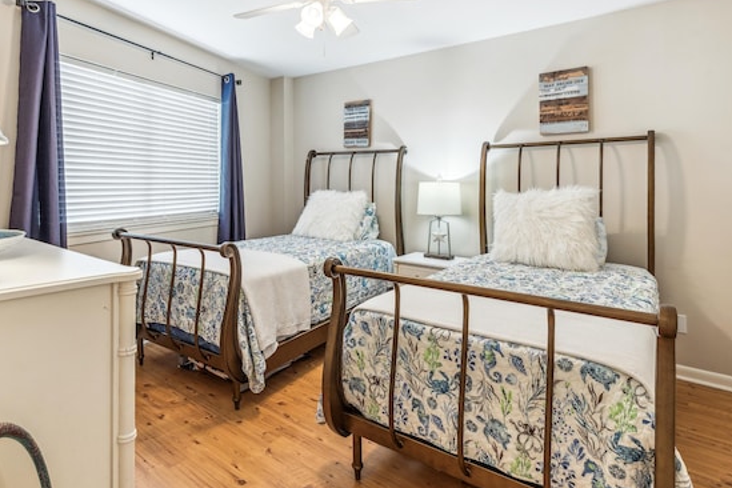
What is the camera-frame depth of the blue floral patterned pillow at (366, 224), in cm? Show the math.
Edges: (375, 203), (365, 240)
True size across the view ≈ 33.6 cm
Apparent size = sqrt((375 - 365)^2 + (240 - 203)^2) = 38 px
Focal length ≈ 430 px
Depth = focal length * true size / apparent size = 430 * 33.6 / 38 = 380.2 cm
